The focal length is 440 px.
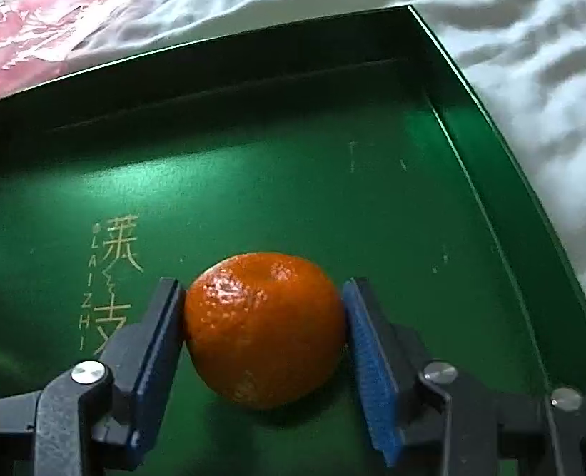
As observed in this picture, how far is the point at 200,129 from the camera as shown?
0.203 meters

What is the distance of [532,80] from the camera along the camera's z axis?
18.3 centimetres

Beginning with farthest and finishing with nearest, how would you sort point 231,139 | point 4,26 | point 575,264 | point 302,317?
point 4,26
point 231,139
point 575,264
point 302,317

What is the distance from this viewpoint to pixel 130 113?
21.5cm

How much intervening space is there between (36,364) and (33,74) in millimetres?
190

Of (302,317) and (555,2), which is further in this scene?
(555,2)

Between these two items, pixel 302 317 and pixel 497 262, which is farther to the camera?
pixel 497 262

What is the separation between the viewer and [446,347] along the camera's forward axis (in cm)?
13.4

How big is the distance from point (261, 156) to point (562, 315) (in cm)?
13.6

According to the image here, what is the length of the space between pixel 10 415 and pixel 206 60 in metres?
0.182

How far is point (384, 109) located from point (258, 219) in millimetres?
80

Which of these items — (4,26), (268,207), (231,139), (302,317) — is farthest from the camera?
(4,26)

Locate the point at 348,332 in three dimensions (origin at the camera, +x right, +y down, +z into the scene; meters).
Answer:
(0.015, 0.025, 0.116)

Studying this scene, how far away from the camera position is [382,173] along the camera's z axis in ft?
0.575

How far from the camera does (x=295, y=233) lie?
0.165m

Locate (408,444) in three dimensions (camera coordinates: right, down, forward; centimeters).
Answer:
(2.1, 3.7, 7.1)

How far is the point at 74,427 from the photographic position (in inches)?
2.52

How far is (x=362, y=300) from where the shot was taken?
4.34 inches

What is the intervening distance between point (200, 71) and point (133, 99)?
0.130ft

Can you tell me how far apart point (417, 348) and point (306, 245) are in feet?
0.250

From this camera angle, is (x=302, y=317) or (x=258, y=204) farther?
(x=258, y=204)

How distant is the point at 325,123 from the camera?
0.194 metres

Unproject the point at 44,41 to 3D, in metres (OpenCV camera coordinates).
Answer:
(-0.184, -0.141, 0.263)
